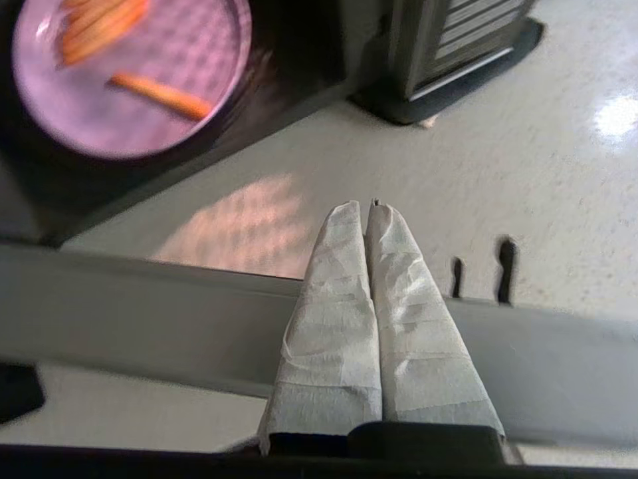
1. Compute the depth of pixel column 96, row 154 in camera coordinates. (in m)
0.392 metres, roughly.
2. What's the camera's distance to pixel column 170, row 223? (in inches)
Depth: 16.5 inches.
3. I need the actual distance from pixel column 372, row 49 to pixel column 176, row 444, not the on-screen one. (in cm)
Around 38.5 centimetres.
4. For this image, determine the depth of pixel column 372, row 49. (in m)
0.344 metres or so.
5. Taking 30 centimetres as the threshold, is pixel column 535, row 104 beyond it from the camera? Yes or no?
yes
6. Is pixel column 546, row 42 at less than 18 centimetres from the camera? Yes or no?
no
